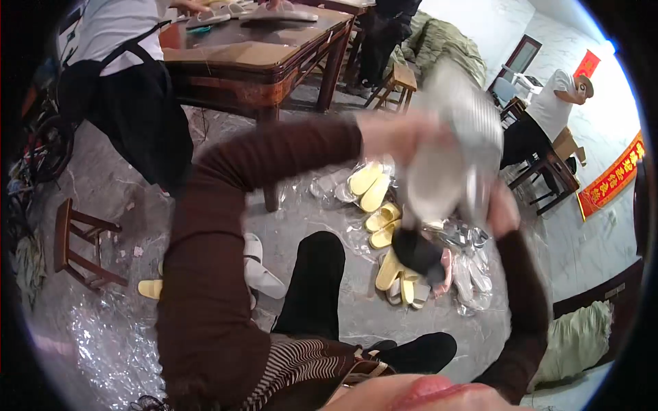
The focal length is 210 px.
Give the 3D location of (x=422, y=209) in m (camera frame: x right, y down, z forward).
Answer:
(0.118, 0.002, 0.250)

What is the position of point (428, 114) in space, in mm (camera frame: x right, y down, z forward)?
(133, -126, 241)

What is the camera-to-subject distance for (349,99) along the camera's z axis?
1.770 m

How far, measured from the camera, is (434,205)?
9.94 inches

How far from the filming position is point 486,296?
0.993 meters

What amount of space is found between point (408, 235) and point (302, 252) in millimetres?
298

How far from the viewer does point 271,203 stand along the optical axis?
1.051 m

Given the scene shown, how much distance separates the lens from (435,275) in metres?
0.471

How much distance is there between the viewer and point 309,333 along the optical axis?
0.441 meters

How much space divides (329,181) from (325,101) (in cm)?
75.2

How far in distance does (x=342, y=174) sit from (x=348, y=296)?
2.155 feet

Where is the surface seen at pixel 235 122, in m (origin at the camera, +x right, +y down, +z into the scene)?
(-0.771, -0.702, 1.505)

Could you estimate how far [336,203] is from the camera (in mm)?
1146

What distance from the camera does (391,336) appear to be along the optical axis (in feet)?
2.953

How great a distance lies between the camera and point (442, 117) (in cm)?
24.5

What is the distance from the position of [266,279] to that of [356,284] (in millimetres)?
446
